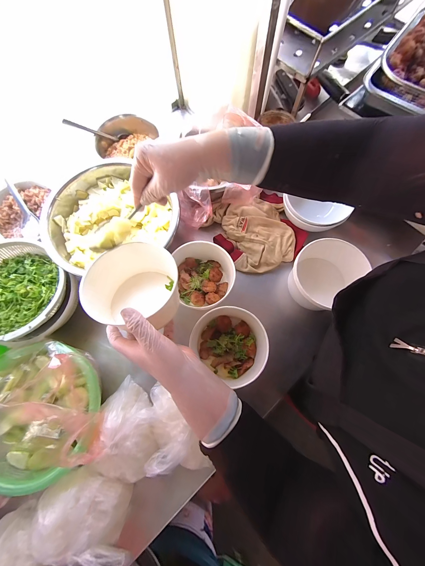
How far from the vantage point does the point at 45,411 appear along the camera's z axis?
0.334 m

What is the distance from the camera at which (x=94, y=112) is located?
0.683 m

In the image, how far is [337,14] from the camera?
1.324 feet

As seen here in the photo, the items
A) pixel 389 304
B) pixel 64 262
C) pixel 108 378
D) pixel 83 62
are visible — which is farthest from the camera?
pixel 83 62

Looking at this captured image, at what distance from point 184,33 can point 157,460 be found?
0.830m

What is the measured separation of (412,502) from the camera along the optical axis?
137 mm

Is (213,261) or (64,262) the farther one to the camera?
(213,261)

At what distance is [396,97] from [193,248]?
468 mm

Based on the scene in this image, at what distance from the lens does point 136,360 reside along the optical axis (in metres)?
0.282

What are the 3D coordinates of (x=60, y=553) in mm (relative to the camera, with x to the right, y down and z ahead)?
(-216, 385, 305)

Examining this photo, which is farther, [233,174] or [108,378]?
[108,378]

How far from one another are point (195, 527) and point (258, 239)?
1038 mm

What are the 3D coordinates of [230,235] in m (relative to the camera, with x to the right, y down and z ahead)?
(0.042, -0.110, 0.498)

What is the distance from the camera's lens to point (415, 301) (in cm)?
20.2

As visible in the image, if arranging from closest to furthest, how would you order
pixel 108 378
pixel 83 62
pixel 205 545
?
pixel 108 378, pixel 83 62, pixel 205 545

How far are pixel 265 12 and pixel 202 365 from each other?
536mm

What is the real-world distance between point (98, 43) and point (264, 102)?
1.597 ft

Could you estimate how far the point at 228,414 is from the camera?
0.882 feet

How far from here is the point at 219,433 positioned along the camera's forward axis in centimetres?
25.4

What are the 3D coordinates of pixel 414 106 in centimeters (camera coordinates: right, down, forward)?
(37.1, -32.5, 39.3)

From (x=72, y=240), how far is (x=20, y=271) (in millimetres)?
114

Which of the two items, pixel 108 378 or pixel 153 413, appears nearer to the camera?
pixel 153 413

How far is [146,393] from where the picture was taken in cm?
41.5
